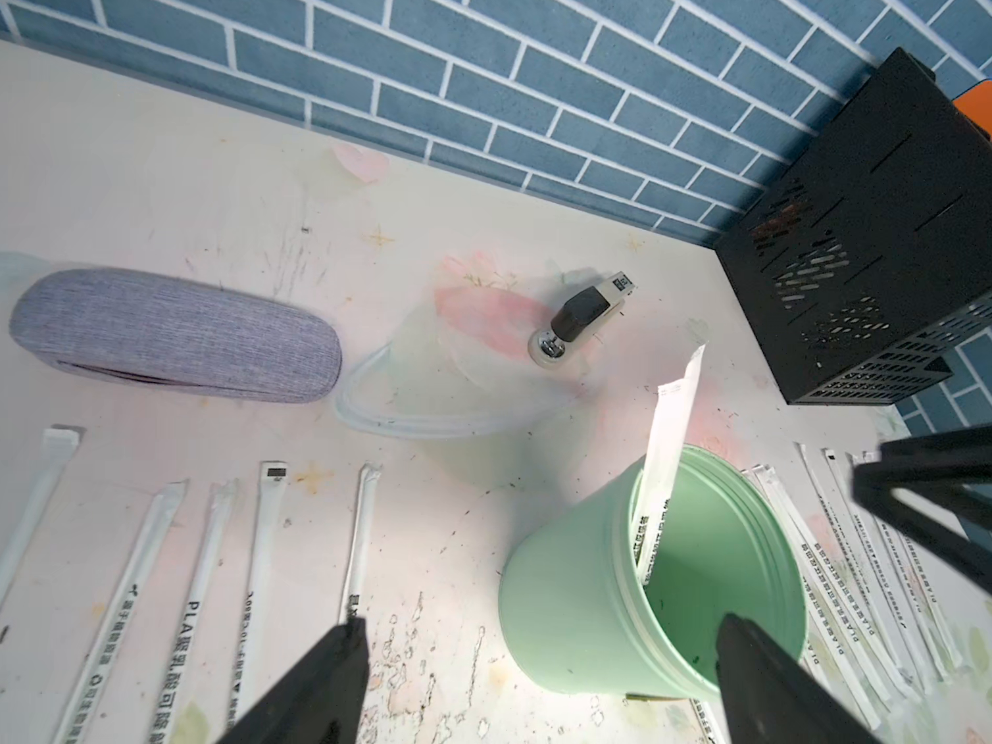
Operator: Tell me the along-axis distance from the gripper's tips to the grey fabric case at pixel 175,337. Use millimetres.
Robot: Still 180 mm.
Operator: Quick one: lateral offset from the jaws to the grey fabric case at pixel 175,337? Use millimetres.
Robot: 214 mm to the left to line up with the grey fabric case at pixel 175,337.
